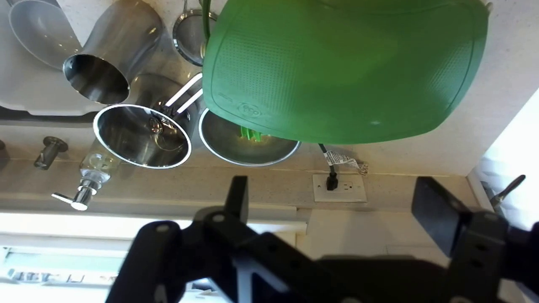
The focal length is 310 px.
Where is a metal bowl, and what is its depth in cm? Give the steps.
Pixel: (247, 152)
Edges: (199, 128), (285, 159)
Size in pixels = √((285 - 199)² + (159 - 128)²) = 91 px
Actual size ≈ 18.5 cm
Distance from the camera = focal length · actual size / size in pixels = 310 · 18.5 / 91 = 63.0 cm
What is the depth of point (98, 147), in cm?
65.3
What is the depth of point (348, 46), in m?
0.264
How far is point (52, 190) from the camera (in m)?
0.737
